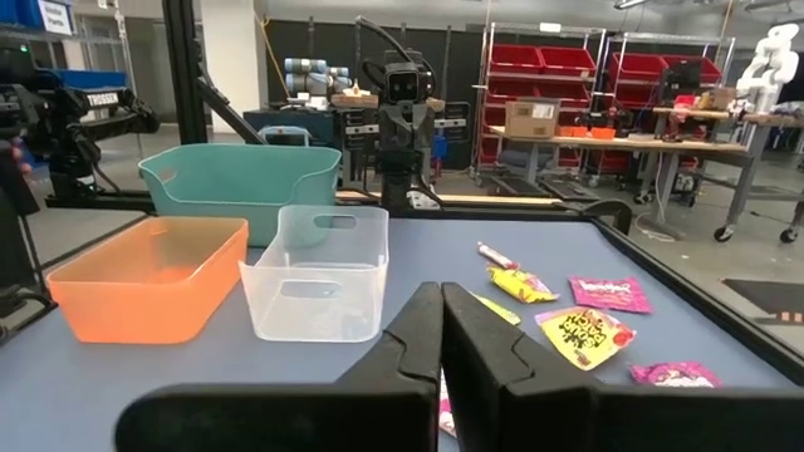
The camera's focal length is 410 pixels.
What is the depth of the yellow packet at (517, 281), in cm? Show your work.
True size: about 7.0 cm
Edges: (497, 267), (545, 301)
Size in the image = sqrt((545 - 497)^2 + (301 - 267)^2) = 59 px
Depth = focal length * true size / size in the image = 410 * 7.0 / 59 = 48.6 cm
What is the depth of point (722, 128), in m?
3.374
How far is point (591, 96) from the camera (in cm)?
412.5
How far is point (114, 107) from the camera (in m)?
0.879
